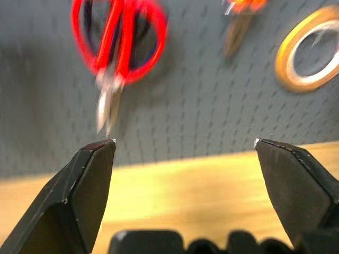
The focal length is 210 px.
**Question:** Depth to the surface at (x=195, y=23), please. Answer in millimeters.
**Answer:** 220

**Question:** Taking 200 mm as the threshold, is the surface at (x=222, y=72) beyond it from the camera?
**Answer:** yes

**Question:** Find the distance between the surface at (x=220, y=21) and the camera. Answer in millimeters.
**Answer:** 227

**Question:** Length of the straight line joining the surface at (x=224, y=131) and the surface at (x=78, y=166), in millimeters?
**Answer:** 296

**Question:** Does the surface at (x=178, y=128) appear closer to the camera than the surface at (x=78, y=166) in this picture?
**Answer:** no

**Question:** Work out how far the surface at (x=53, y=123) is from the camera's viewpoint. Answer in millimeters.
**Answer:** 286

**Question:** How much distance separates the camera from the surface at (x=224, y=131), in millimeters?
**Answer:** 341

